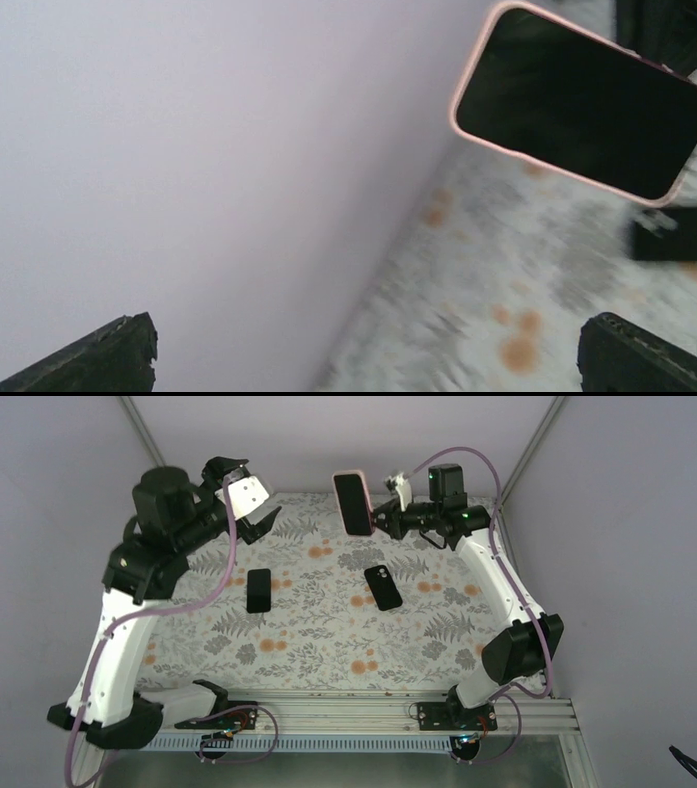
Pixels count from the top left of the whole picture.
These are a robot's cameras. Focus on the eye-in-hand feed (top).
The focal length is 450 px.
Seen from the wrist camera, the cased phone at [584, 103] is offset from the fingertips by 0.121m to the right.
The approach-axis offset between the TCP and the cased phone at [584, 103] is 0.170m.
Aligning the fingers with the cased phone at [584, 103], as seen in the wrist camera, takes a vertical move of 0.004m up.
